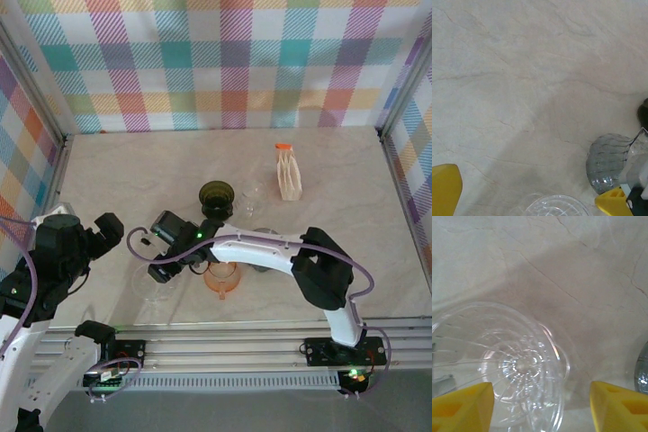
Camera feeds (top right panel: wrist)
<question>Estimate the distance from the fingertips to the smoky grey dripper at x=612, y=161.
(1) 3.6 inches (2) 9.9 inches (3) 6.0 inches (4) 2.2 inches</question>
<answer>2</answer>
